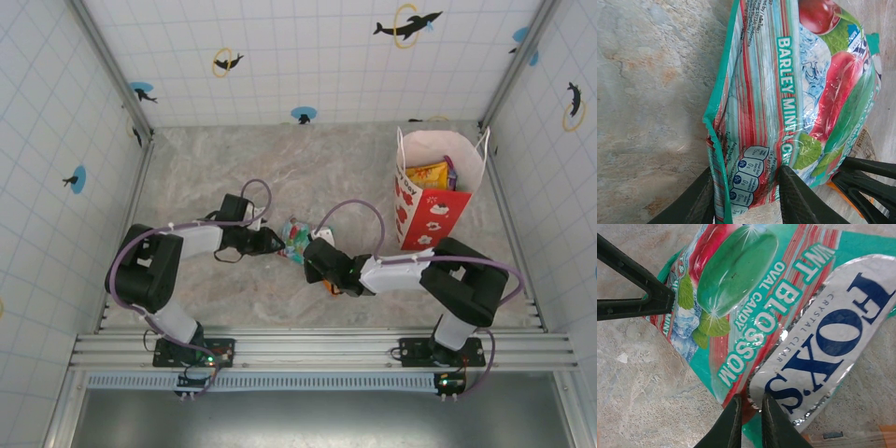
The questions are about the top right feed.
1. Tell me whether point x=879, y=110 is closer to the camera than the teal candy packet at x=784, y=116.
No.
2. Report the depth value at point x=885, y=127. Roughly is fine.
28 cm.
3. Is point x=635, y=119 located more distant from the camera compared to point x=894, y=149?
No.
